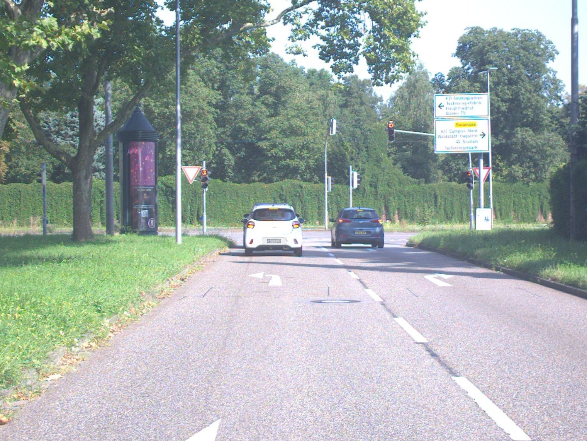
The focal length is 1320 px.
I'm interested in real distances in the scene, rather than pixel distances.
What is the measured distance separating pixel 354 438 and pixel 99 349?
18.2 feet

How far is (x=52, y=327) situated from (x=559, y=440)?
578 centimetres

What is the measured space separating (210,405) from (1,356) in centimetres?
178

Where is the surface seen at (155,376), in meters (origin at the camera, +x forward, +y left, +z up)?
(11.37, 1.18, -1.33)

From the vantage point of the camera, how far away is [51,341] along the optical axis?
12146 mm

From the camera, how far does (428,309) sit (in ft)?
61.5

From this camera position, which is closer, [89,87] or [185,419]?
[185,419]

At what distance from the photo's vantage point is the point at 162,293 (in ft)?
67.9

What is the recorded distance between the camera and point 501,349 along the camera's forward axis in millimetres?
13760

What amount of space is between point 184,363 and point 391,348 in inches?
94.9

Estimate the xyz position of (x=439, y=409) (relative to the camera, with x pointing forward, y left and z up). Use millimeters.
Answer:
(9585, -1059, -1354)

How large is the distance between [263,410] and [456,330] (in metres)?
6.57

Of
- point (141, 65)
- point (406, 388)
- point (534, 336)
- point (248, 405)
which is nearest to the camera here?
point (248, 405)

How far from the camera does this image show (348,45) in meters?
45.8

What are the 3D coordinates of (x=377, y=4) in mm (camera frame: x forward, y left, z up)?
(44196, -2825, 7176)

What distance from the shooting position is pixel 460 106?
174 feet

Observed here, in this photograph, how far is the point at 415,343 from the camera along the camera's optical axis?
14.2 metres

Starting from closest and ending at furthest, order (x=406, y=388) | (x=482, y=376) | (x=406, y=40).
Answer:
1. (x=406, y=388)
2. (x=482, y=376)
3. (x=406, y=40)

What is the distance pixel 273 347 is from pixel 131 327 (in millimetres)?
2668

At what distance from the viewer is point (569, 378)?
11.4 metres

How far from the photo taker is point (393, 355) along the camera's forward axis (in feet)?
42.5

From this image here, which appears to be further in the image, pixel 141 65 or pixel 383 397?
pixel 141 65

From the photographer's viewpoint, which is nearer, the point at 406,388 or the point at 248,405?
the point at 248,405
